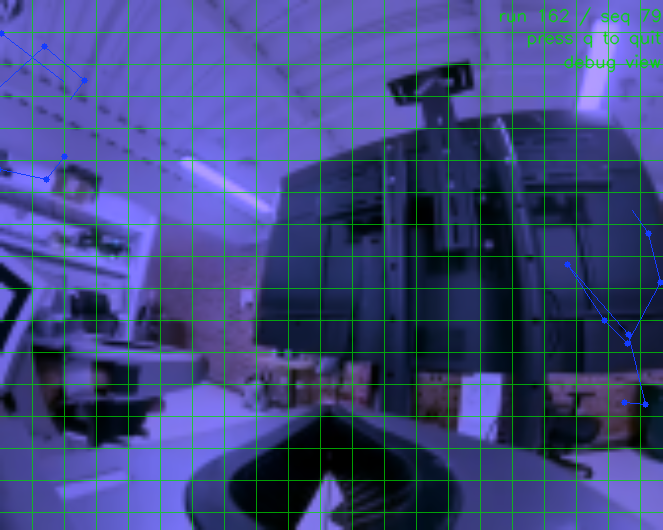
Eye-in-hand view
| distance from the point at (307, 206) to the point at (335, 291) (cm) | 32.6 |
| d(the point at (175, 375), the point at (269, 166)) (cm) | 254.9 |
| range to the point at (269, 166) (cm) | 233.5 |
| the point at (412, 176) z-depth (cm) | 46.9 |
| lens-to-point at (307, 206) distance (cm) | 74.9 |
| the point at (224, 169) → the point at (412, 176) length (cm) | 275.8 |
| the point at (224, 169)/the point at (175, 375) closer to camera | point at (175, 375) |
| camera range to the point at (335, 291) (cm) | 58.2 |
